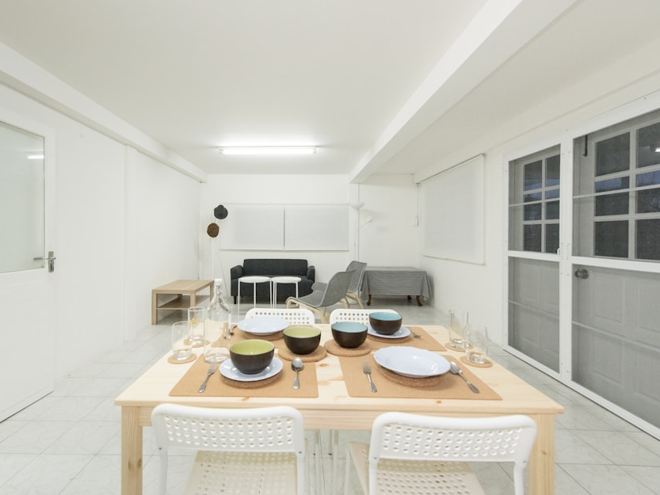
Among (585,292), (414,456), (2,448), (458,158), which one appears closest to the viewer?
(414,456)

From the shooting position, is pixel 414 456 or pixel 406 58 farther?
pixel 406 58

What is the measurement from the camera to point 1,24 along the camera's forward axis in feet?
5.58

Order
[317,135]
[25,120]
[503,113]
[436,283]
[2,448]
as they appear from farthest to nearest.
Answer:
[436,283] → [317,135] → [503,113] → [25,120] → [2,448]

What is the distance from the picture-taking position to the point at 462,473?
112 cm

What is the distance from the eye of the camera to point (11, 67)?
1912 millimetres

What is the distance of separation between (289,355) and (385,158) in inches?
138

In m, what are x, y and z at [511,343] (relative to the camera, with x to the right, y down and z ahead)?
(1.93, 1.03, 3.47)

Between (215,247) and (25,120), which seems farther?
(215,247)

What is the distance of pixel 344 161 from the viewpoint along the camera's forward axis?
513cm

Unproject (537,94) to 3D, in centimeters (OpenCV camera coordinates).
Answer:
(175, -130, 277)

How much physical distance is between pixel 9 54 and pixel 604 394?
189 inches

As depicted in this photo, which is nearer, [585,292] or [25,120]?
[25,120]

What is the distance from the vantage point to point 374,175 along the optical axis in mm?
6147

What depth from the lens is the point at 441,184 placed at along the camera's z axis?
16.8 ft

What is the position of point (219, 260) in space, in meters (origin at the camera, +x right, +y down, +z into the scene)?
(-2.23, 0.25, 6.10)

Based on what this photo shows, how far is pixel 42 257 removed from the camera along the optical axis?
2259 millimetres

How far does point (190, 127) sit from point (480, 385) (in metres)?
3.62

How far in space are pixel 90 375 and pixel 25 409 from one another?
53 cm

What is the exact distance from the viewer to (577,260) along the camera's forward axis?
2.62m

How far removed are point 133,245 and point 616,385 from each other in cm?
467

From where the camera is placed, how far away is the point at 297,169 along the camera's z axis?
5.78 m

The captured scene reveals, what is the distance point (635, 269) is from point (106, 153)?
15.0ft
